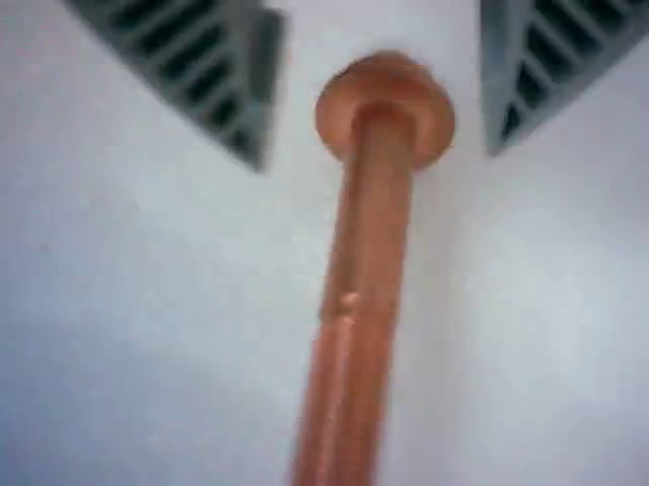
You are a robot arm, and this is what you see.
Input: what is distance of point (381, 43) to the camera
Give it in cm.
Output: I'd estimate 12.4 cm.
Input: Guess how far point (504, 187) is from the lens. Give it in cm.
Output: 14.1 cm.
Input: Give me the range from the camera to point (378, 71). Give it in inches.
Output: Somewhere near 4.8 in.
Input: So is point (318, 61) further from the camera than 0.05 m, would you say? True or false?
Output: True
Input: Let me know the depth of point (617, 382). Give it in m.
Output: Estimated at 0.174 m.
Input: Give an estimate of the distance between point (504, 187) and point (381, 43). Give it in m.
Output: 0.057 m or so.
